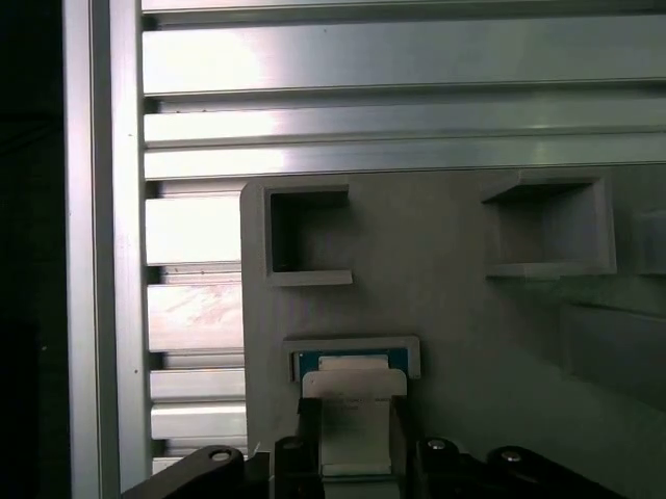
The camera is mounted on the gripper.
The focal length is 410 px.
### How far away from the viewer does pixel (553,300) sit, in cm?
roughly 18.3 cm

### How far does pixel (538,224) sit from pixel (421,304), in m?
roughly 0.063 m

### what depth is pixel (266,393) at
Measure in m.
roughly 0.182 m

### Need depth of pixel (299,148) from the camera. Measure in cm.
roughly 19.2 cm

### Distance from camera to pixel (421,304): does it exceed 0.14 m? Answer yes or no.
yes

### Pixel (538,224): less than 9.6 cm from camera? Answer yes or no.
no

